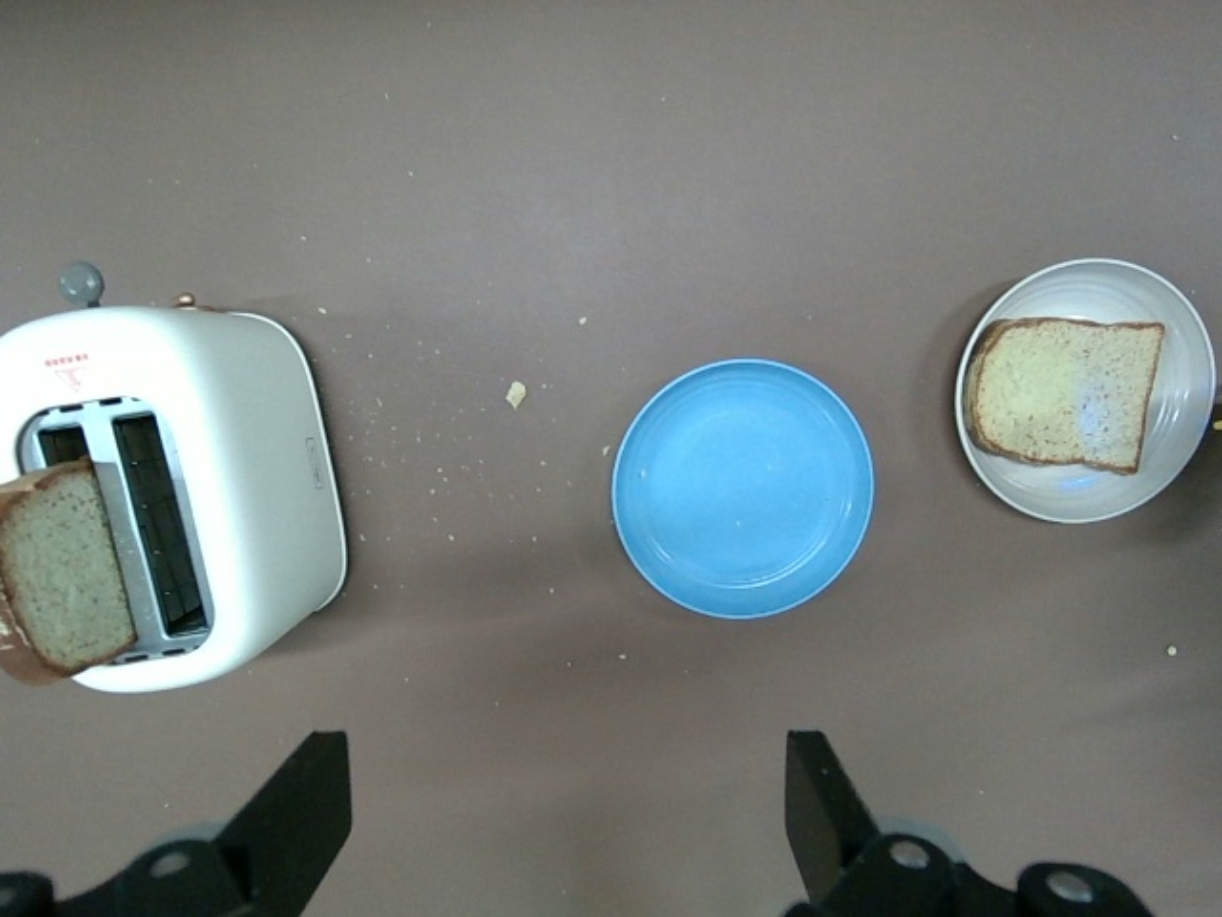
the blue plate physical width - 7.8 inches.
the bread slice at pixel (1058, 386) physical width - 5.5 inches.
far object the toaster vs the bread slice at pixel (1058, 386) - The bread slice.
depth of the blue plate - 22.7 inches.
